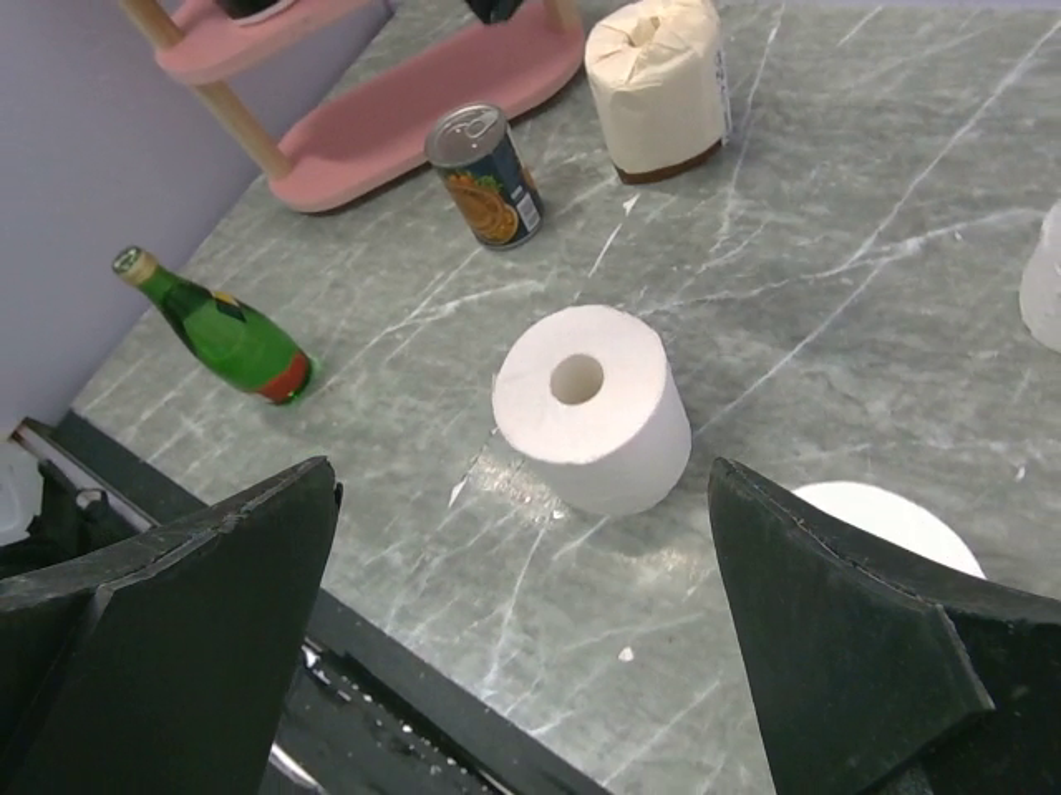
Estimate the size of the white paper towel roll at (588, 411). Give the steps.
Physical size ≈ 14.3 cm
Opposite edges: (555, 313), (623, 513)
Size in pixels = √((623 − 555)² + (513 − 313)²) = 211 px
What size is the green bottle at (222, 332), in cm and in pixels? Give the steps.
Physical size ≈ 18.4 cm
Opposite edges: (115, 262), (304, 387)
Size in pixels = √((304 − 115)² + (387 − 262)²) = 227 px
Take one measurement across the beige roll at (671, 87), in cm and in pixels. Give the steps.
Physical size ≈ 10.7 cm
Opposite edges: (594, 97), (724, 81)
Size in pixels = √((724 − 594)² + (97 − 81)²) = 131 px
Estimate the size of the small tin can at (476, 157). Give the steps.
Physical size ≈ 12.6 cm
Opposite edges: (453, 111), (519, 243)
Size in pixels = √((519 − 453)² + (243 − 111)²) = 148 px
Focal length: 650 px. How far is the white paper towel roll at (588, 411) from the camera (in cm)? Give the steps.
Distance from the camera = focal length × physical size / size in pixels = 650 × 14.3 / 211 = 44.1 cm
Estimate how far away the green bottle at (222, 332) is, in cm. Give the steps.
Distance from the camera = focal length × physical size / size in pixels = 650 × 18.4 / 227 = 52.7 cm
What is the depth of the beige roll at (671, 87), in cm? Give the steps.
Distance from the camera = focal length × physical size / size in pixels = 650 × 10.7 / 131 = 53.1 cm
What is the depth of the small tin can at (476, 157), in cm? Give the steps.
Distance from the camera = focal length × physical size / size in pixels = 650 × 12.6 / 148 = 55.3 cm
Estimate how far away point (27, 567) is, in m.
0.462
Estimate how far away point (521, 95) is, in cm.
68.3
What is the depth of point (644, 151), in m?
0.564
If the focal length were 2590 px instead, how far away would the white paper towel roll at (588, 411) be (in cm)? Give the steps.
Distance from the camera = focal length × physical size / size in pixels = 2590 × 14.3 / 211 = 175.5 cm
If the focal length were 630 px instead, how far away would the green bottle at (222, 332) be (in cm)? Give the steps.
Distance from the camera = focal length × physical size / size in pixels = 630 × 18.4 / 227 = 51.1 cm
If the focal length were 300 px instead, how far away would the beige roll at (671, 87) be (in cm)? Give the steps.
Distance from the camera = focal length × physical size / size in pixels = 300 × 10.7 / 131 = 24.5 cm
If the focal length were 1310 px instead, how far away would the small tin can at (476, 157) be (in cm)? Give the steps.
Distance from the camera = focal length × physical size / size in pixels = 1310 × 12.6 / 148 = 111.5 cm
